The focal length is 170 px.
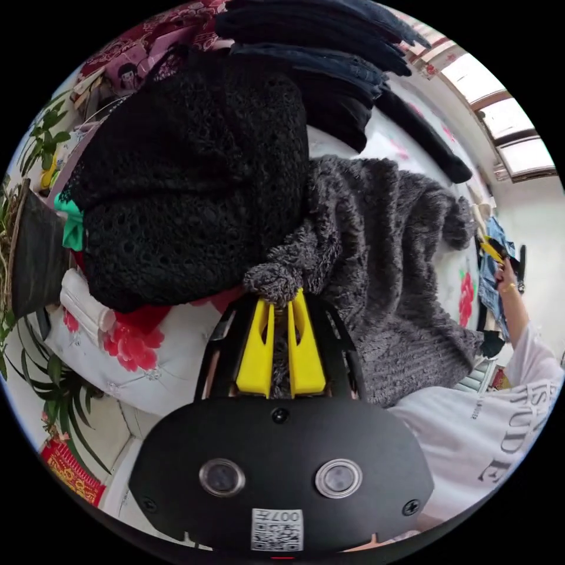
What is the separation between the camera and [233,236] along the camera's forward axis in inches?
4.91

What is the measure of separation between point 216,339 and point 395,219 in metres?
0.250

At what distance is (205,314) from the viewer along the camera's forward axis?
0.613 ft

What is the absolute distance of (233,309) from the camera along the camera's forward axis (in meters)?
0.097

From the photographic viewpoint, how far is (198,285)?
0.116 meters

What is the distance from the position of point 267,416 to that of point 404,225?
0.912 feet

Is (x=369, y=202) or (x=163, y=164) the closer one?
(x=163, y=164)

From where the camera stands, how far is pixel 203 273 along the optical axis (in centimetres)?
11.6

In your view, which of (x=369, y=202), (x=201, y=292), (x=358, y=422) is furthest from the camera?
(x=369, y=202)

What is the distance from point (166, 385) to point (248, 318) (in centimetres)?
19.9

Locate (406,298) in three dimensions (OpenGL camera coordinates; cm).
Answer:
(20.0, -1.8, -22.6)

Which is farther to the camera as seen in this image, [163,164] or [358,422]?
[163,164]

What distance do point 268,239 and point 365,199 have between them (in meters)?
0.148

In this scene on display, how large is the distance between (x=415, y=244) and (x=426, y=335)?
0.625 ft

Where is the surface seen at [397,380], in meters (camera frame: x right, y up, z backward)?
(0.213, -0.174, -0.236)

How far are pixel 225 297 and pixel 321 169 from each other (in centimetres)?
18.9

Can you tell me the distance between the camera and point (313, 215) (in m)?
0.158

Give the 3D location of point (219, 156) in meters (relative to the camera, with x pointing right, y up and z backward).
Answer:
(-0.048, 0.099, -0.096)

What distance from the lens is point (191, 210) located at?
10.3 cm

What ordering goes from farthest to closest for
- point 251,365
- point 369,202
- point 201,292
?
point 369,202 > point 201,292 > point 251,365

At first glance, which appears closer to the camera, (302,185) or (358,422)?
(358,422)

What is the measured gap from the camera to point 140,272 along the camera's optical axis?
0.086 metres

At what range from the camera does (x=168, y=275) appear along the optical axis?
3.90 inches
